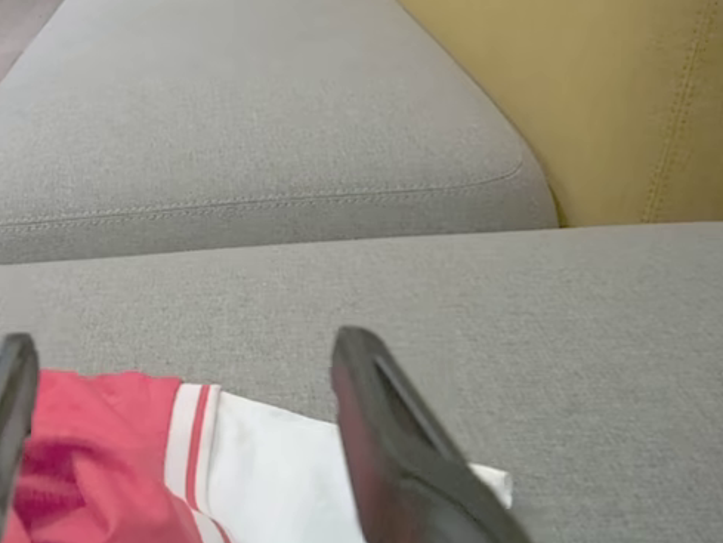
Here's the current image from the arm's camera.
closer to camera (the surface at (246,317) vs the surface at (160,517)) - The surface at (160,517)
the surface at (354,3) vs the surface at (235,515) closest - The surface at (235,515)
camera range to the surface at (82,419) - 25 cm
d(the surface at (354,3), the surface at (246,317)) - 76 cm
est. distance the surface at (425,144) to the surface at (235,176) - 16 cm
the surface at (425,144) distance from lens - 65 cm
